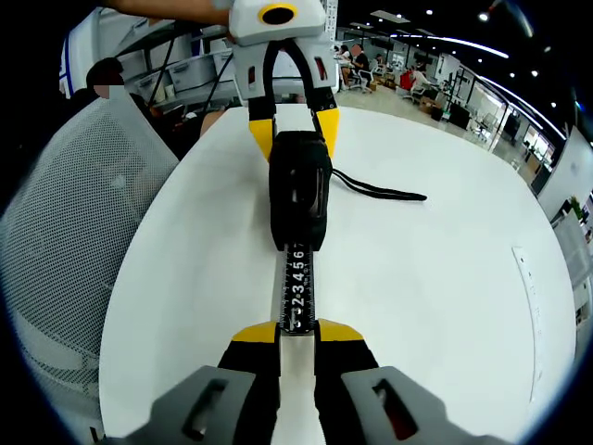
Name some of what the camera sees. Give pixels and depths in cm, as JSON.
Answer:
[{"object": "case", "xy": [298, 190], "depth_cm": 13.3}, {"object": "blade", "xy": [296, 288], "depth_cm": 13.2}]

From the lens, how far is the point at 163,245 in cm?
17.5

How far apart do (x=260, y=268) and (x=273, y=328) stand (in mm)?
77

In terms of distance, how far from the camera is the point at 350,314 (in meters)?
0.14

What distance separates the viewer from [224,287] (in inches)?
6.02

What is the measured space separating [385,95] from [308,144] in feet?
16.42

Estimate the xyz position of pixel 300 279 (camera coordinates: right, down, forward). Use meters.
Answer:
(0.001, 0.036, 0.136)

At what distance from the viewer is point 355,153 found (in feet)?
0.94

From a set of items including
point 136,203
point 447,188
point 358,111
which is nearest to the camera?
point 136,203

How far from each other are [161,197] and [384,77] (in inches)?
235.66

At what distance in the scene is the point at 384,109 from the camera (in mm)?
2716

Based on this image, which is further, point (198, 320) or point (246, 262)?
point (246, 262)

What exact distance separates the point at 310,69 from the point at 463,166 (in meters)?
0.41

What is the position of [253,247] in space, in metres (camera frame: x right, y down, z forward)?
(-0.043, 0.018, 0.178)

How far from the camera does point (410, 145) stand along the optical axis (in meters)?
0.33

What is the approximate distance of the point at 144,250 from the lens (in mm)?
168

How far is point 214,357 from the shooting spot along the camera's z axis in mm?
116

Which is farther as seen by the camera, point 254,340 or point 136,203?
point 136,203
